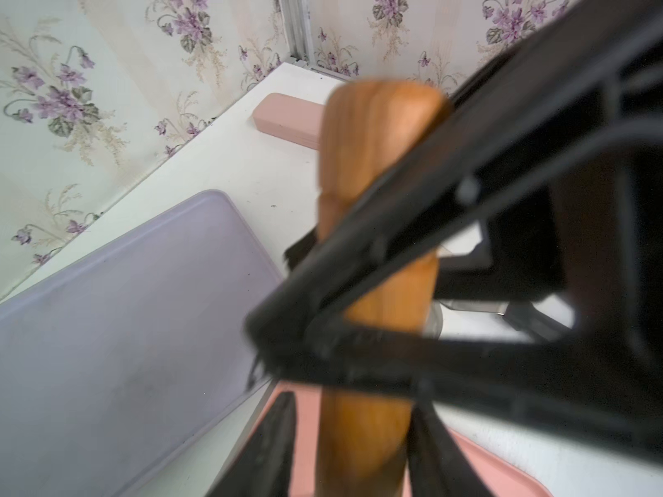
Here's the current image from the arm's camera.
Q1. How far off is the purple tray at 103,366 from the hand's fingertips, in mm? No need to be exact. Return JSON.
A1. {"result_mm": 353}

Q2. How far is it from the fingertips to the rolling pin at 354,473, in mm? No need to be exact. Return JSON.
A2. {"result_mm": 20}

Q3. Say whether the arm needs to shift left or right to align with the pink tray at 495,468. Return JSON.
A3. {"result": "right"}

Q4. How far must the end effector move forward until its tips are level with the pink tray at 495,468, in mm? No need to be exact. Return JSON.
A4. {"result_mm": 76}

